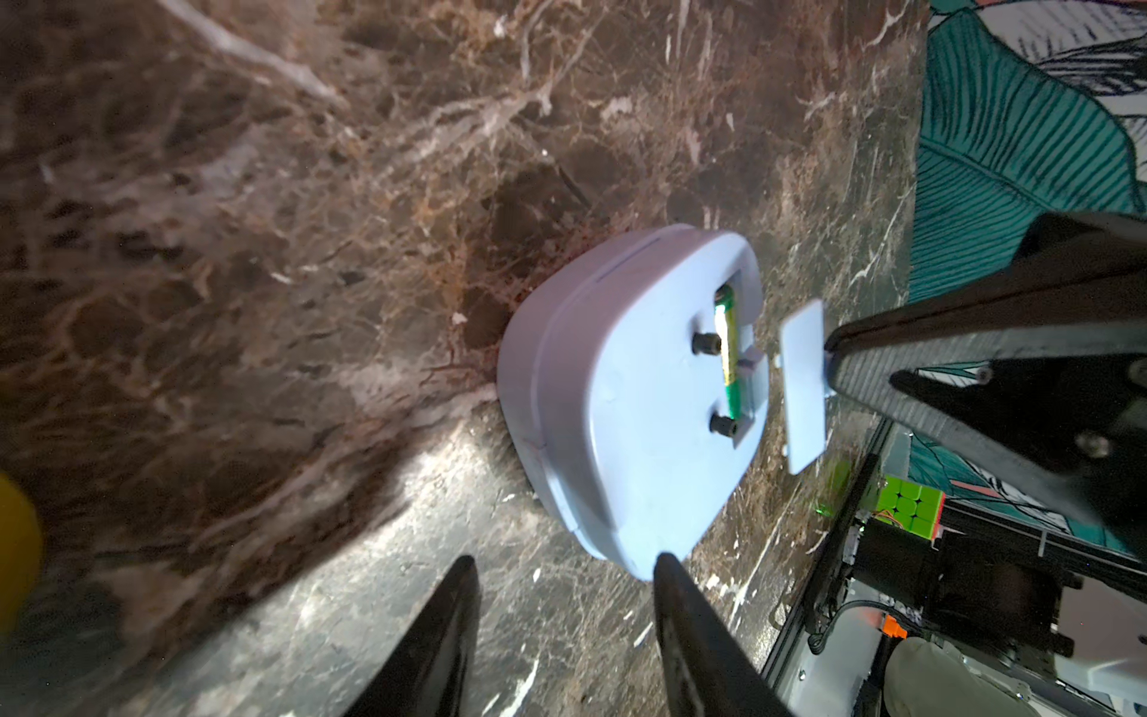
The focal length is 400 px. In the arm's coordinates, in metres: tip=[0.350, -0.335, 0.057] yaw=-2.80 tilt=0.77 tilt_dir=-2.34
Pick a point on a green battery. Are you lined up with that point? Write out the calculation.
Green battery: at (728, 348)
Going straight down, the gripper lands at: (482, 508)
Error right in the image ~ 0.059 m
Error up in the image ~ 0.046 m
Image right, in the arm's axes = (cos(yaw), sin(yaw)) = (cos(-2.80), sin(-2.80)) = (-0.942, -0.335)
Image up, in the arm's axes = (-sin(yaw), cos(yaw)) = (0.335, -0.942)
Move = error right * image right + error up * image up = 0.059 * (-0.942, -0.335) + 0.046 * (0.335, -0.942) = (-0.040, -0.063) m
Goal = tip + move = (0.350, -0.335) + (-0.040, -0.063) = (0.310, -0.398) m
Length of the move = sqrt((-0.040)**2 + (-0.063)**2) = 0.075 m
Lined up (within 0.02 m)? 0.075 >= 0.02, so no
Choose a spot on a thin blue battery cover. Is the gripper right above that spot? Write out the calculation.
Thin blue battery cover: at (804, 385)
Going straight down, the gripper lands at: (482, 508)
Error right in the image ~ 0.070 m
Error up in the image ~ 0.037 m
Image right, in the arm's axes = (cos(yaw), sin(yaw)) = (cos(-2.80), sin(-2.80)) = (-0.942, -0.335)
Image up, in the arm's axes = (-sin(yaw), cos(yaw)) = (0.335, -0.942)
Move = error right * image right + error up * image up = 0.070 * (-0.942, -0.335) + 0.037 * (0.335, -0.942) = (-0.054, -0.058) m
Goal = tip + move = (0.350, -0.335) + (-0.054, -0.058) = (0.296, -0.393) m
Length of the move = sqrt((-0.054)**2 + (-0.058)**2) = 0.079 m
Lined up (within 0.02 m)? 0.079 >= 0.02, so no
